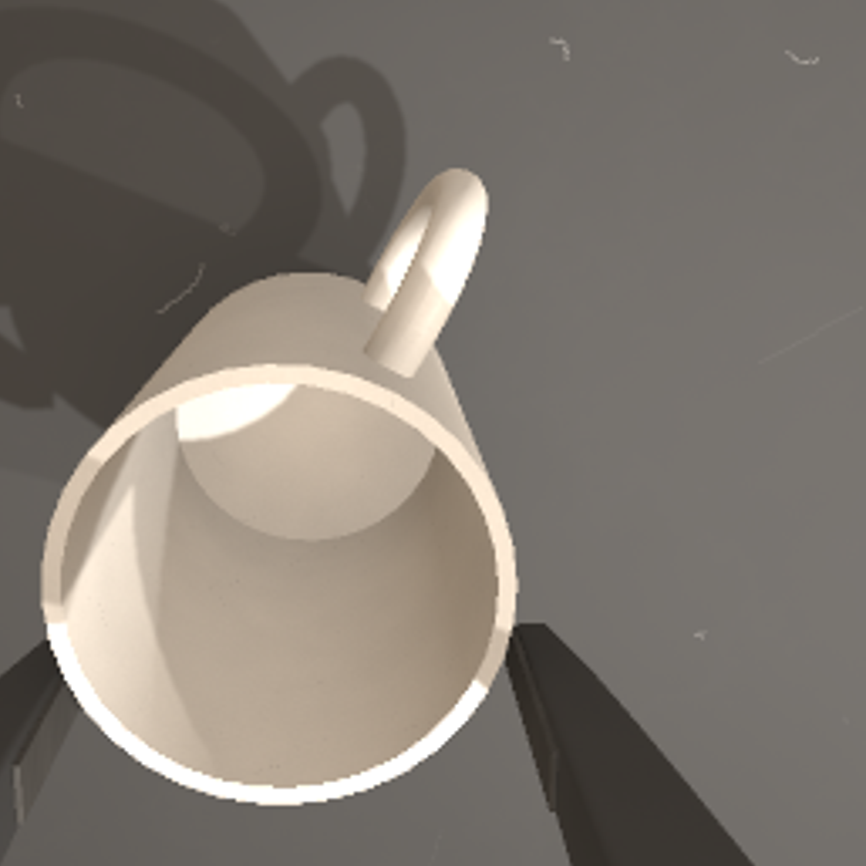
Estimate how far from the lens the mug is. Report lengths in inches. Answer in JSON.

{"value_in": 10.4}

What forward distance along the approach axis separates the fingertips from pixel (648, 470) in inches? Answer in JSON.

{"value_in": 3.5}

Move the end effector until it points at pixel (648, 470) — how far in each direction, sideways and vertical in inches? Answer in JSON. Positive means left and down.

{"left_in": -3.6, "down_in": -0.1}

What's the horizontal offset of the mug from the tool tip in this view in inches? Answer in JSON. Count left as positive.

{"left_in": 0.3}

